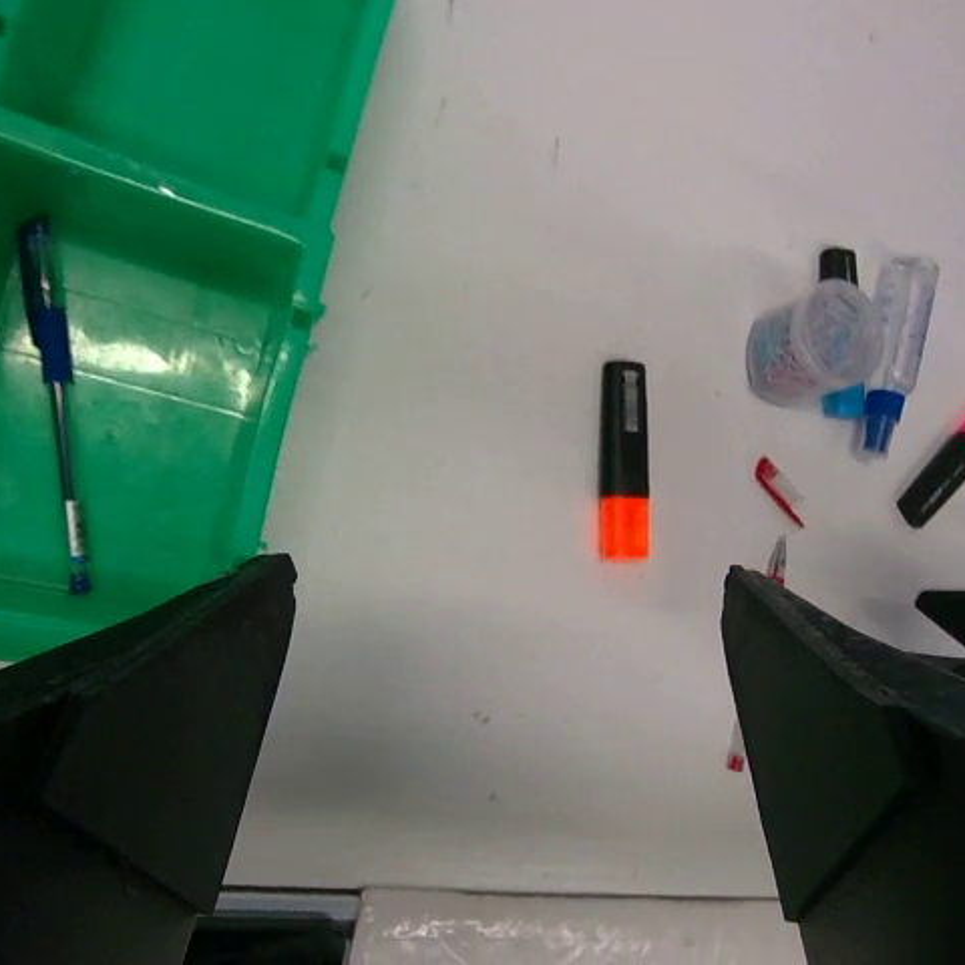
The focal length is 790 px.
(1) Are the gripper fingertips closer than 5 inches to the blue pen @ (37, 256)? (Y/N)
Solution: N.
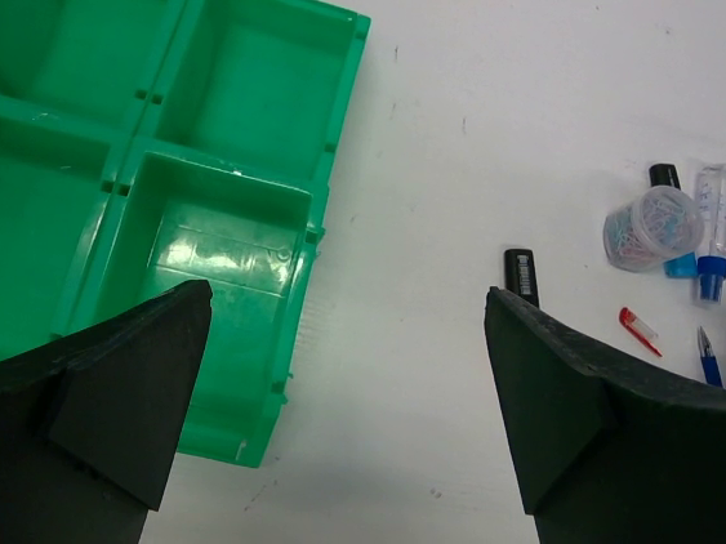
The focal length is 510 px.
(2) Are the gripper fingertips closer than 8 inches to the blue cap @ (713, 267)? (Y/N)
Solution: N.
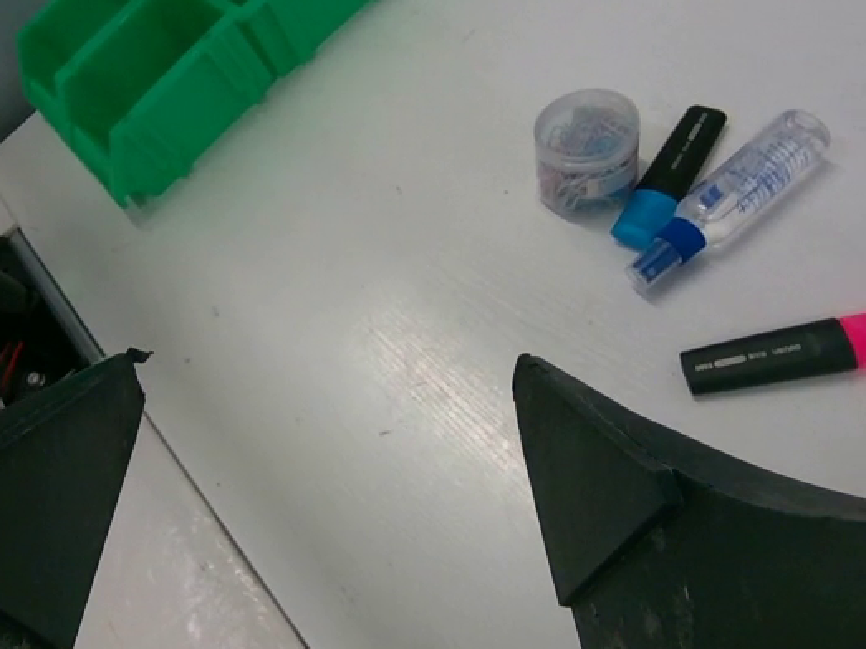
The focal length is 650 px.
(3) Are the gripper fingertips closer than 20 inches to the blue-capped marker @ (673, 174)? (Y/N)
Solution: Y.
